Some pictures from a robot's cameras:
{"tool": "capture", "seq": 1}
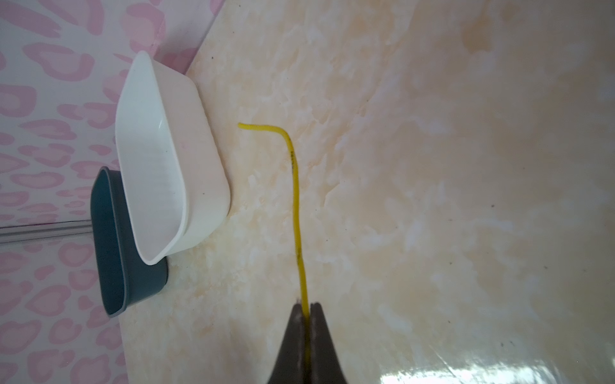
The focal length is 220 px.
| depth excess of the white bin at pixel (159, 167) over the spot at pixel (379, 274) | 19.6 cm |
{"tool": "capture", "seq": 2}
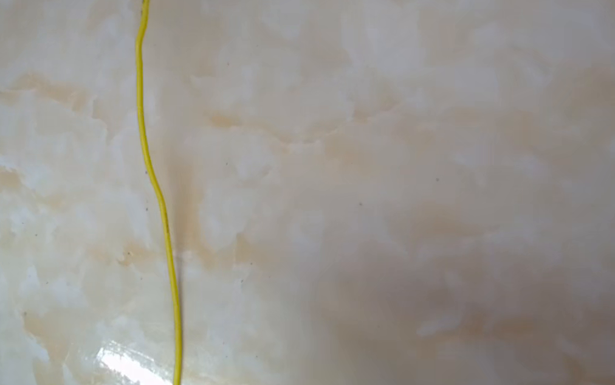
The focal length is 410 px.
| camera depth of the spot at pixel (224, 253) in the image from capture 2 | 18.0 cm |
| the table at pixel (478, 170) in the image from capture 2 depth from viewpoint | 17.8 cm |
